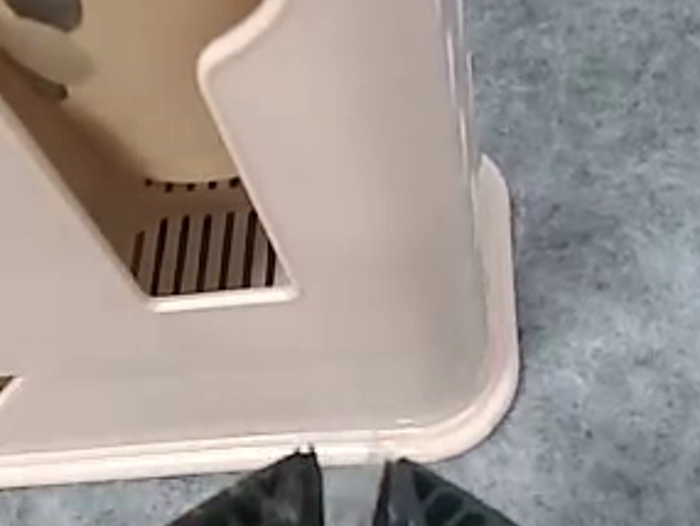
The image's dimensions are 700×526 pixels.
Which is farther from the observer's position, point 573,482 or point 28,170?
point 573,482

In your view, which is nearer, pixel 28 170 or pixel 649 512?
pixel 28 170

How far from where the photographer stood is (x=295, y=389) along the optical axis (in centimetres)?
18.5

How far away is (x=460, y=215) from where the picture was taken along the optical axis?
0.157 meters

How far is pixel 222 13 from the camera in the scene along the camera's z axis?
12.9 cm

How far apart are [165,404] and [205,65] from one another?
8.1 cm

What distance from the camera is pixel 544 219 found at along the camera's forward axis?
0.700 feet

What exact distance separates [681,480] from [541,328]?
3.7 centimetres

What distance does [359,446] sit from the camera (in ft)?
0.635

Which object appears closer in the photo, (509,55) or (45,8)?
(45,8)

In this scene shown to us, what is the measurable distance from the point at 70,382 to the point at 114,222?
0.117ft

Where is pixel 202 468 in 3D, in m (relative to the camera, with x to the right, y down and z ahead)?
(-0.026, 0.036, 0.198)

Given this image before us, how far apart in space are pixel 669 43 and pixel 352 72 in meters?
0.128

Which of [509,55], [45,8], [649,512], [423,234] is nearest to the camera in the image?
[45,8]

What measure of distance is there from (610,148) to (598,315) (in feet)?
0.128

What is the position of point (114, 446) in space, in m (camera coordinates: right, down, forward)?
(-0.042, 0.033, 0.202)

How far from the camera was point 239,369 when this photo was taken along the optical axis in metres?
0.179

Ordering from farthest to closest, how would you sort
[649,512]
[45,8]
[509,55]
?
1. [509,55]
2. [649,512]
3. [45,8]

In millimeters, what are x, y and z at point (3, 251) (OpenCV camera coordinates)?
(-47, -1, 152)

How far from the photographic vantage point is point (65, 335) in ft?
0.560

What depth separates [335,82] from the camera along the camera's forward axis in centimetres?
12.7

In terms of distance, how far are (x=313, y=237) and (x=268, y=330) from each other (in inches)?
0.98

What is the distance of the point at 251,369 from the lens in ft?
0.588
